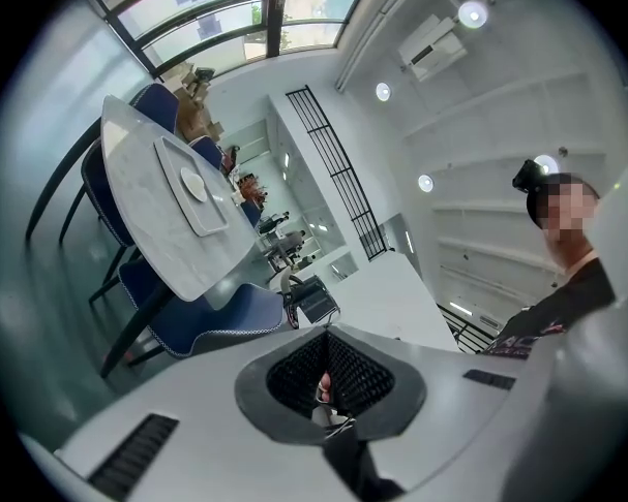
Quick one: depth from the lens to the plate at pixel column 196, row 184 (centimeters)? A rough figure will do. About 52 centimeters from the camera.
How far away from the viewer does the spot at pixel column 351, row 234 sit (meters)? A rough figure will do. 4.58 meters, roughly.
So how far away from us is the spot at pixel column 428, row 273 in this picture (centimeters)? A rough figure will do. I'd estimate 540 centimeters.
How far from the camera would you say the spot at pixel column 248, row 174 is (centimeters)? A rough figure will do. The camera is 568 centimeters from the spot at pixel column 248, row 174.
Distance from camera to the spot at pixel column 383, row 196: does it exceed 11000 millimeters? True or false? false
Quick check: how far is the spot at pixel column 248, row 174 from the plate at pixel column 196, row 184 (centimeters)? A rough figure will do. Somewhere around 626 centimeters.
